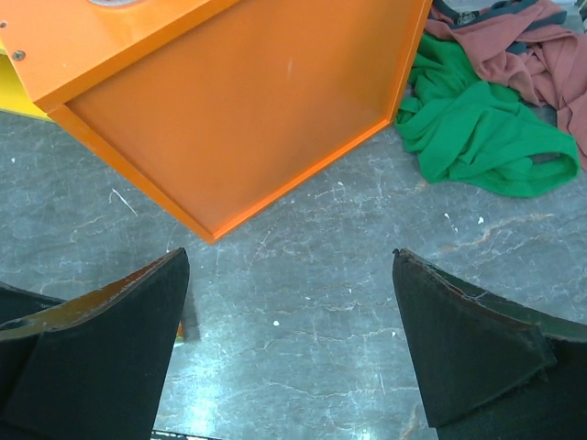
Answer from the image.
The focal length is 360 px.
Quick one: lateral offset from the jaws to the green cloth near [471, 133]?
Best guess: 24cm right.

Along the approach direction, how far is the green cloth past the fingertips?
30cm along the approach axis.

